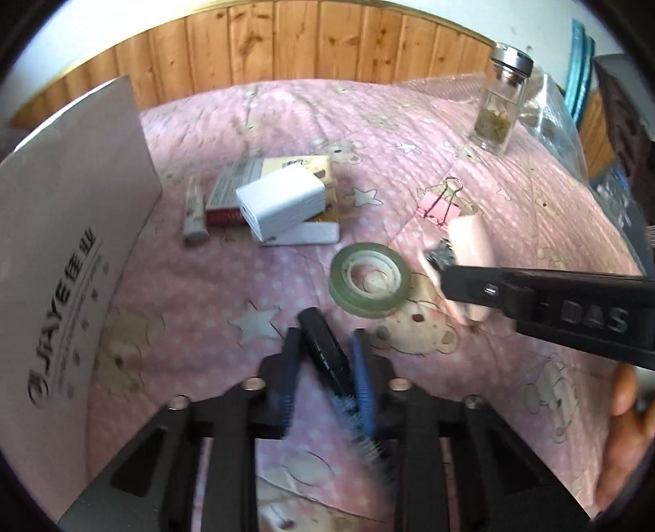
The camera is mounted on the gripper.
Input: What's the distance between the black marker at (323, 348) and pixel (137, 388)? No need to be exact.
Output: 106 mm
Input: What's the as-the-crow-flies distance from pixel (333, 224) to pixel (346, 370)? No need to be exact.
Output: 84 mm
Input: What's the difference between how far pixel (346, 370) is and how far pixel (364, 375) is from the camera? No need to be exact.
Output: 23 mm
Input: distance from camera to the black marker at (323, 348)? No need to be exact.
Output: 113 mm
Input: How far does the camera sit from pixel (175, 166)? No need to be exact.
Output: 222 mm
